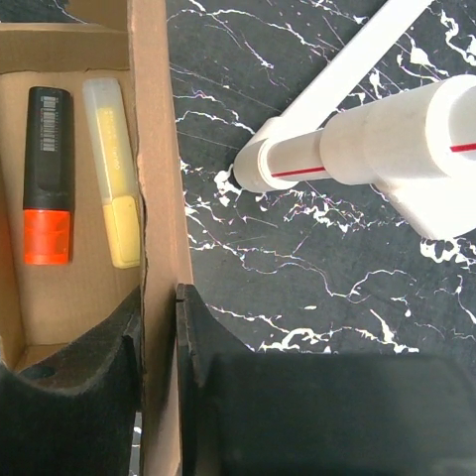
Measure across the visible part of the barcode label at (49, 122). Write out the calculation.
Real size ≈ 3.2 cm
Endpoints: (49, 96), (49, 151)
Size in pixels = 151 - 96 = 55 px
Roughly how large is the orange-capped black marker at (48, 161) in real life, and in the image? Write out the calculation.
Real size ≈ 10.3 cm
Endpoints: (48, 87), (48, 264)
Size in pixels = 264 - 87 = 177 px
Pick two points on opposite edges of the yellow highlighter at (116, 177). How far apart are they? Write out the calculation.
Real size ≈ 11.5 cm
Endpoints: (100, 78), (132, 267)
Size in pixels = sqrt((132 - 100)^2 + (267 - 78)^2) = 192 px
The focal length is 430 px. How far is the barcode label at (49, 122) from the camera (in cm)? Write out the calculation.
Distance from the camera = focal length * real size / size in pixels = 430 * 3.2 / 55 = 25.0 cm
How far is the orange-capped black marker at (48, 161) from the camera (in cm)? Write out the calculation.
Distance from the camera = focal length * real size / size in pixels = 430 * 10.3 / 177 = 25.0 cm
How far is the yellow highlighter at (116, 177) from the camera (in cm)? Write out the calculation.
Distance from the camera = focal length * real size / size in pixels = 430 * 11.5 / 192 = 25.8 cm
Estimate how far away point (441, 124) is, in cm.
13.5
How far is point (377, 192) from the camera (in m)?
0.342
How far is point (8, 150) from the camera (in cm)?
25.6
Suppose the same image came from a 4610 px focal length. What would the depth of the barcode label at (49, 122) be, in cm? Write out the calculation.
Distance from the camera = focal length * real size / size in pixels = 4610 * 3.2 / 55 = 268.2 cm
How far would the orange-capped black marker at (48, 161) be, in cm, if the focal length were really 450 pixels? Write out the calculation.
Distance from the camera = focal length * real size / size in pixels = 450 * 10.3 / 177 = 26.2 cm
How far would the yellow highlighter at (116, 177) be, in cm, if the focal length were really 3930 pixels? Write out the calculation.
Distance from the camera = focal length * real size / size in pixels = 3930 * 11.5 / 192 = 235.4 cm
